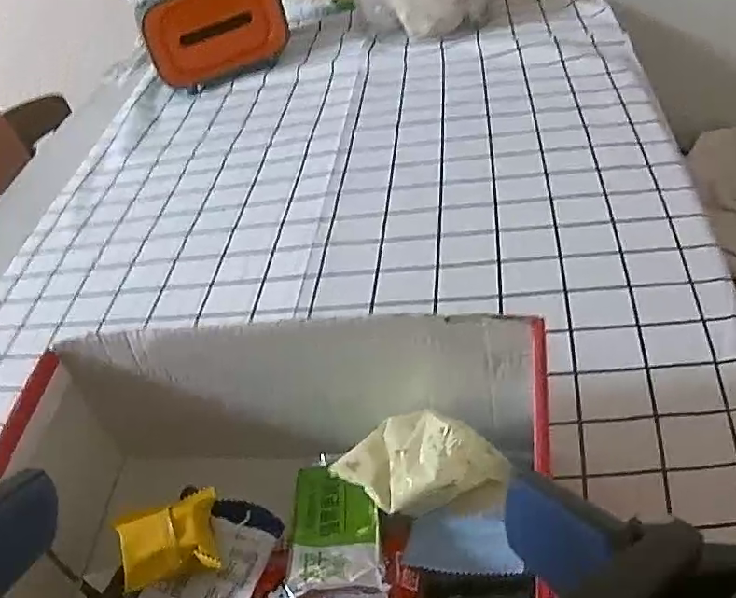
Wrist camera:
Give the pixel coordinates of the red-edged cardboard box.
(298, 348)

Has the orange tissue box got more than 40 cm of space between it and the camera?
Yes

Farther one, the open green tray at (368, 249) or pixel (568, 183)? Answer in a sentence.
I can't find the open green tray in this picture.

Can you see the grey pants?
No

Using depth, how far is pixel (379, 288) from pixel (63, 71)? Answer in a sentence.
I'd say 116.0 cm.

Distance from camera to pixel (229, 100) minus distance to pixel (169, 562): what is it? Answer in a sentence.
It's 54.9 cm deeper.

